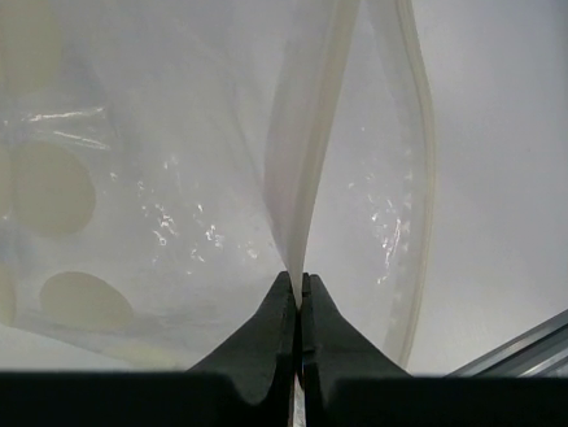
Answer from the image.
Tell me the distance from the camera to point (558, 274). I need it in inches. Roughly is fine. Digits only. -> 18
Measure the straight-line distance from point (231, 356) to point (558, 274). I need it in inches. Roughly is fine. Digits only. -> 17
Judging from the image, how far is point (489, 109) from point (400, 85)? I need it in inches. Roughly is fine. Digits only. -> 3
Point (419, 207) from point (305, 290), distance? I need it in inches. Roughly is fine. Digits only. -> 11
How far from the camera would you say point (231, 356) is? I need it in inches. Roughly is fine. Digits only. -> 3
Is point (305, 290) farther from the camera than point (489, 109)? -> no
which is deeper point (135, 24) or point (419, 207) -> point (419, 207)
If I'm looking through this camera, how far away is point (400, 85)? I need it in inches. Roughly is fine. Digits only. -> 14
